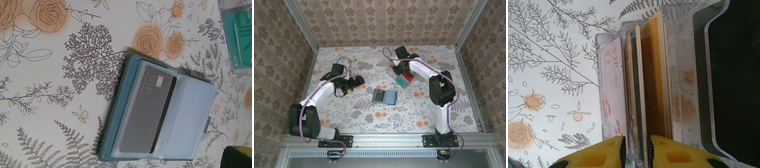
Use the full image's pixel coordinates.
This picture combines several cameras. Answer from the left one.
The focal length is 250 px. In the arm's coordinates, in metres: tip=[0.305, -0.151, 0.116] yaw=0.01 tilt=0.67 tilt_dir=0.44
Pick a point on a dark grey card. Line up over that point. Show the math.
Dark grey card: pixel (145, 115)
Going straight down, the gripper lands at: (17, 95)
Offset right in the image ≈ 0.119 m
Offset up in the image ≈ -0.040 m
Image right, in the arm's axes = (cos(yaw), sin(yaw)) = (cos(0.01), sin(0.01)) = (1.000, 0.010)
Image up, in the arm's axes = (-sin(yaw), cos(yaw)) = (-0.010, 1.000)
Move = offset right × image right + offset up × image up = 0.119 × (1.000, 0.010) + (-0.040) × (-0.010, 1.000) = (0.119, -0.039) m
New position = tip + move = (0.305, -0.151) + (0.119, -0.039) = (0.424, -0.190) m
Length of the move = √(0.119² + (-0.039)²) = 0.125 m
Lined up before the move (within 0.02 m)? 0.125 ≥ 0.02, so no
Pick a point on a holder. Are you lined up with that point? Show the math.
Holder: pixel (157, 109)
Going straight down, the gripper lands at: (17, 95)
Offset right in the image ≈ 0.138 m
Offset up in the image ≈ -0.038 m
Image right, in the arm's axes = (cos(yaw), sin(yaw)) = (cos(0.01), sin(0.01)) = (1.000, 0.010)
Image up, in the arm's axes = (-sin(yaw), cos(yaw)) = (-0.010, 1.000)
Move = offset right × image right + offset up × image up = 0.138 × (1.000, 0.010) + (-0.038) × (-0.010, 1.000) = (0.138, -0.037) m
New position = tip + move = (0.305, -0.151) + (0.138, -0.037) = (0.443, -0.188) m
Length of the move = √(0.138² + (-0.037)²) = 0.143 m
Lined up (within 0.02 m)? 0.143 ≥ 0.02, so no
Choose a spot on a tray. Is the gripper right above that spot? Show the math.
Tray: pixel (220, 0)
Going straight down, the gripper lands at: (17, 95)
Offset right in the image ≈ 0.244 m
Offset up in the image ≈ 0.075 m
Image right, in the arm's axes = (cos(yaw), sin(yaw)) = (cos(0.01), sin(0.01)) = (1.000, 0.010)
Image up, in the arm's axes = (-sin(yaw), cos(yaw)) = (-0.010, 1.000)
Move = offset right × image right + offset up × image up = 0.244 × (1.000, 0.010) + 0.075 × (-0.010, 1.000) = (0.243, 0.077) m
New position = tip + move = (0.305, -0.151) + (0.243, 0.077) = (0.548, -0.074) m
Length of the move = √(0.243² + 0.077²) = 0.255 m
Lined up (within 0.02 m)? 0.255 ≥ 0.02, so no
